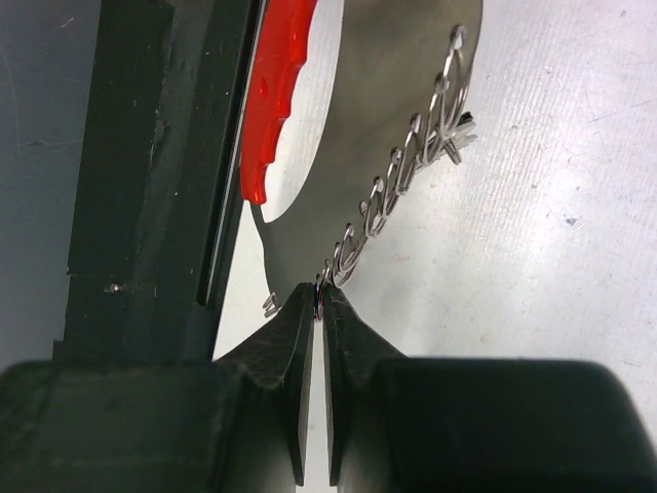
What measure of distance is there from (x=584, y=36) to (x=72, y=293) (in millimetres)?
438

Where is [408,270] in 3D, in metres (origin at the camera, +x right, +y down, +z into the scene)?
(0.057, 0.017, 0.280)

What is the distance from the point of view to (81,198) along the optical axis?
0.350 metres

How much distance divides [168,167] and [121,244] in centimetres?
8.0

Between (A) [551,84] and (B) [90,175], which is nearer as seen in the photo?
(A) [551,84]

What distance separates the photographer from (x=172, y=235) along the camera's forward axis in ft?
1.081

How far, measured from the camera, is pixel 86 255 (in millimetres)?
354

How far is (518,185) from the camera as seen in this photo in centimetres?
25.6

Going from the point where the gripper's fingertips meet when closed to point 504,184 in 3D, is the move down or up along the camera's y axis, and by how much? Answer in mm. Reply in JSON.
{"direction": "up", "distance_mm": 58}

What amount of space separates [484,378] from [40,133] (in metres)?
0.436

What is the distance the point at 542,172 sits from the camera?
252 mm

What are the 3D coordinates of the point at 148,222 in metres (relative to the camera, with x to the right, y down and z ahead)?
(-0.147, -0.019, 0.334)

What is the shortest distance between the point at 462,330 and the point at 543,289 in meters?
0.058

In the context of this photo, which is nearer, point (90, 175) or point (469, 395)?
point (469, 395)

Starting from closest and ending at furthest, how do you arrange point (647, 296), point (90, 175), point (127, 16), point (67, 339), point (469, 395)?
point (469, 395), point (647, 296), point (127, 16), point (90, 175), point (67, 339)

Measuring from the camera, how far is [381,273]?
0.286 meters

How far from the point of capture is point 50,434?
1.17 inches

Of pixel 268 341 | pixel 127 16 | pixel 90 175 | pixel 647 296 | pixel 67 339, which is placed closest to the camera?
pixel 268 341

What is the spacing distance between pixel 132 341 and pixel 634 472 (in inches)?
14.93

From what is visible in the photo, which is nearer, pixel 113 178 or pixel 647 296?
pixel 647 296

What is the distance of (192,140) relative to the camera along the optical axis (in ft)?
1.041

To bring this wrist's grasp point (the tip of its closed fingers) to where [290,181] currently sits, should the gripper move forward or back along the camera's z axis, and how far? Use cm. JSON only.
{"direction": "forward", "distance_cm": 14.9}

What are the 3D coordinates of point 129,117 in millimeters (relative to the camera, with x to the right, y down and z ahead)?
(-161, -105, 329)

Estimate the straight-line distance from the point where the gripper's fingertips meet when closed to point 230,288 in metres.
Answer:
0.186

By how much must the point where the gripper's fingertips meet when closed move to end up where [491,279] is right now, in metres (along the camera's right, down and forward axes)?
(0.112, 0.004, 0.117)

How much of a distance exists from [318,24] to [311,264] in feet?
0.668

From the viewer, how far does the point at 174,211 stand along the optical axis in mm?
327
